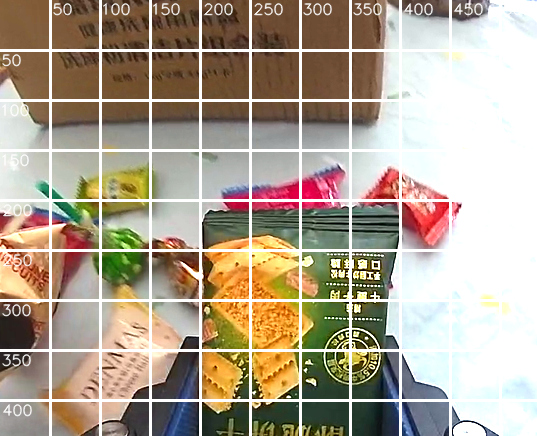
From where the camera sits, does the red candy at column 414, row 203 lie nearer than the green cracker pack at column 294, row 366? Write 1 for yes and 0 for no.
0

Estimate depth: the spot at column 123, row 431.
Around 7.4 cm.

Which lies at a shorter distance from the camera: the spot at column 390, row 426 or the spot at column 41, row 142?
Closer: the spot at column 390, row 426

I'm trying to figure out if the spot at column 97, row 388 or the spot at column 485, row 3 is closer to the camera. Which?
The spot at column 97, row 388 is in front.

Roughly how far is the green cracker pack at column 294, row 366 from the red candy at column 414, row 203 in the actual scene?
I get 11.2 cm.

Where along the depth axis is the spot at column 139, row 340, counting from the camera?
It's 14.7 cm away.

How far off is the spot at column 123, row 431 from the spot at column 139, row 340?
Best guess: 7.5 cm.

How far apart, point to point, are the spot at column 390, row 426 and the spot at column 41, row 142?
It's about 27.7 cm.

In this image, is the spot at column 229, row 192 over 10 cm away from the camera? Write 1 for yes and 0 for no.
1

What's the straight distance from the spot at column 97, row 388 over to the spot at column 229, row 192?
Estimated: 10.8 cm.

